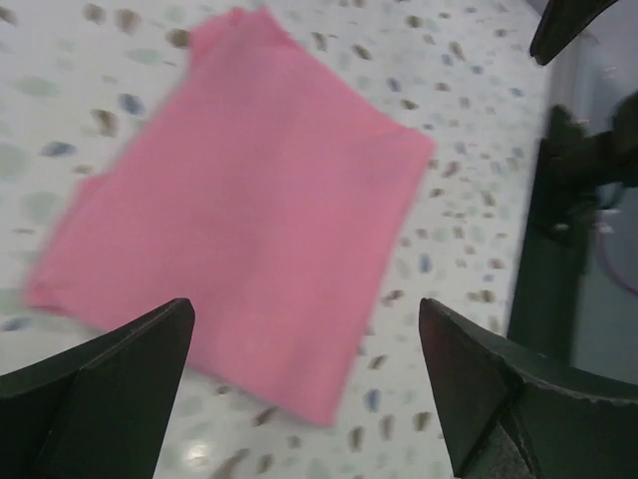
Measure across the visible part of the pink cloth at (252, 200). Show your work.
True size ≈ 22.4 cm
Endpoints: (129, 149), (387, 257)
Size in pixels = √((387 - 129)² + (257 - 149)²) = 280 px
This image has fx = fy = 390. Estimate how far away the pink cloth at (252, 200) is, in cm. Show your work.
Depth = focal length · true size / size in pixels = 390 · 22.4 / 280 = 31.2 cm
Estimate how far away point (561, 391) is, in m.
0.065
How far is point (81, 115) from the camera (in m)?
0.253
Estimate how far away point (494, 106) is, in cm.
48.1
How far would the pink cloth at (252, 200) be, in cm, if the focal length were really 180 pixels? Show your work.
Depth = focal length · true size / size in pixels = 180 · 22.4 / 280 = 14.4 cm
